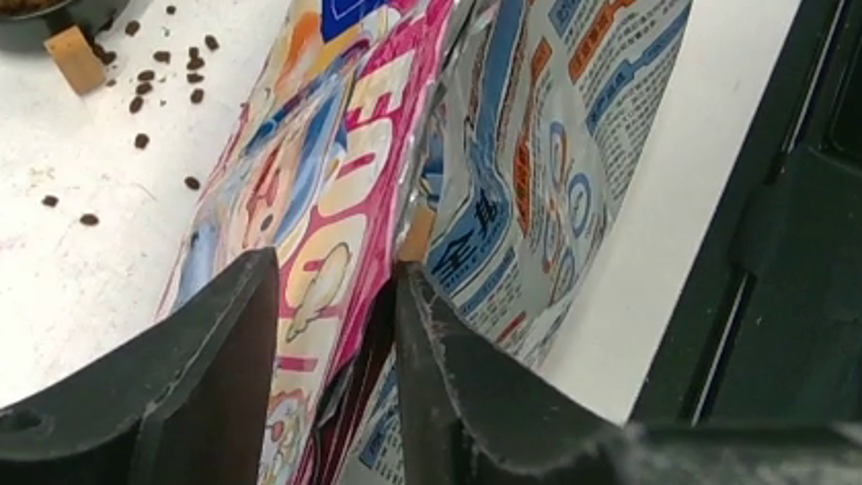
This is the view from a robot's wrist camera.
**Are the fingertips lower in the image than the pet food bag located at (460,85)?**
yes

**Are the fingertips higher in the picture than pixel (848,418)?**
yes

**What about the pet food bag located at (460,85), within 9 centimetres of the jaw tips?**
yes

